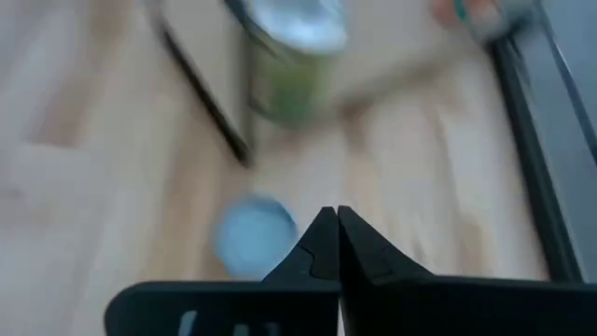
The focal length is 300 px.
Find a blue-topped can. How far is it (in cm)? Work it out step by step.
Position in the image: (254, 232)
Edges: (223, 264), (282, 205)
Size in pixels = √((282 - 223)² + (264 - 205)²) = 83 px
Real size ≈ 6.1 cm
Depth = focal length · real size / size in pixels = 300 · 6.1 / 83 = 22.0 cm
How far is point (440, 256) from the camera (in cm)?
30.0
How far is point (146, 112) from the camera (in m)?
0.310
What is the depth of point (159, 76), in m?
0.330
